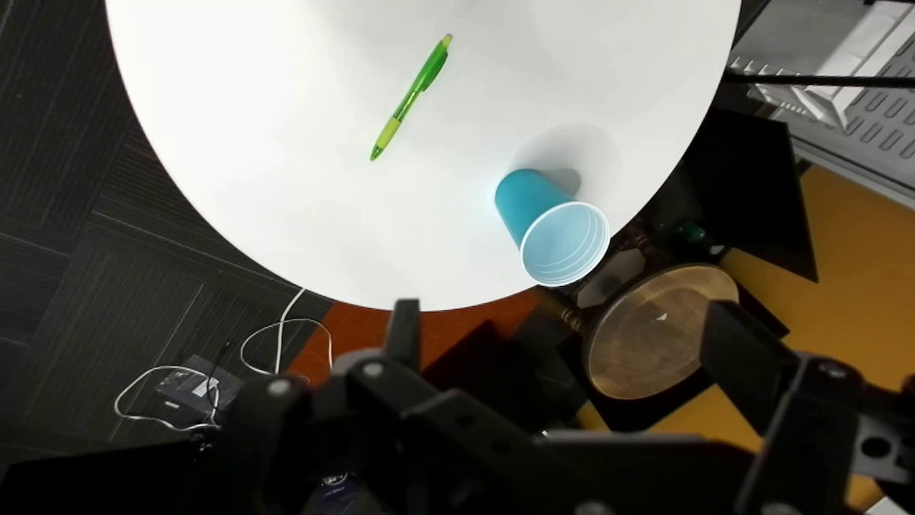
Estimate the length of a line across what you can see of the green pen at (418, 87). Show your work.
True size ~ 13.9 cm
Edges: (373, 160), (451, 36)
Size in pixels = sqrt((451 - 373)**2 + (160 - 36)**2) = 146 px
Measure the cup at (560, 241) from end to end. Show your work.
True size ~ 12.8 cm
Edges: (495, 202), (597, 263)
Size in pixels = sqrt((597 - 495)**2 + (263 - 202)**2) = 119 px
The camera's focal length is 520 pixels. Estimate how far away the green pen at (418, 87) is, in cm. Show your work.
Depth = focal length * true size / size in pixels = 520 * 13.9 / 146 = 49.5 cm
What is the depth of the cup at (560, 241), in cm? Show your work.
Depth = focal length * true size / size in pixels = 520 * 12.8 / 119 = 55.9 cm
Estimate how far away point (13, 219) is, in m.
1.067
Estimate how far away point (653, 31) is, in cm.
54.9
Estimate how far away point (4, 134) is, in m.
0.985
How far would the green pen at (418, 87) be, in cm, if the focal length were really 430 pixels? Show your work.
Depth = focal length * true size / size in pixels = 430 * 13.9 / 146 = 40.9 cm
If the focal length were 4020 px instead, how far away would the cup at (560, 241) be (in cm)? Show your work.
Depth = focal length * true size / size in pixels = 4020 * 12.8 / 119 = 432.4 cm
